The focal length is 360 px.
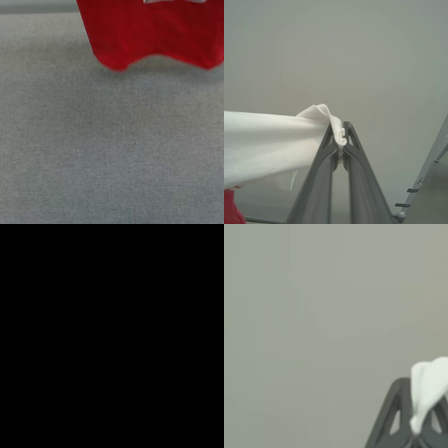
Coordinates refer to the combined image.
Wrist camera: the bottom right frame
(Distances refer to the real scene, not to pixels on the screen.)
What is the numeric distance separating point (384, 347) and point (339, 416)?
0.378ft

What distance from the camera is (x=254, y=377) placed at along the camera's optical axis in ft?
1.480

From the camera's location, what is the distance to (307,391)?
45.2 cm

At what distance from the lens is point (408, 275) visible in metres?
0.385

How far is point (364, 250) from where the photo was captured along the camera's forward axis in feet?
1.252

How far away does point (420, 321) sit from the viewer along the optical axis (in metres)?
0.401

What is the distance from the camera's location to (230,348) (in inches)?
17.23

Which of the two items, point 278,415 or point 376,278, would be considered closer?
point 376,278

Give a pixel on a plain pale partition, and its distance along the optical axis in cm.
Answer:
(445, 225), 36.5 cm

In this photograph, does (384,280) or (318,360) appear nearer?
(384,280)

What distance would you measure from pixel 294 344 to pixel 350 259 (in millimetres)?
118

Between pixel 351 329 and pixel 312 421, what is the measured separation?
14.2 cm

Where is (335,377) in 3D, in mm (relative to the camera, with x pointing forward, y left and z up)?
(442, 1, -51)

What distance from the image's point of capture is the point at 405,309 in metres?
0.397

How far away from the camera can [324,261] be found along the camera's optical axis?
0.389 metres

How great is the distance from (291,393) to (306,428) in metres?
0.059

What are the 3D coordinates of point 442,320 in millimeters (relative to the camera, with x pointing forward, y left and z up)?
(397, -122, 19)
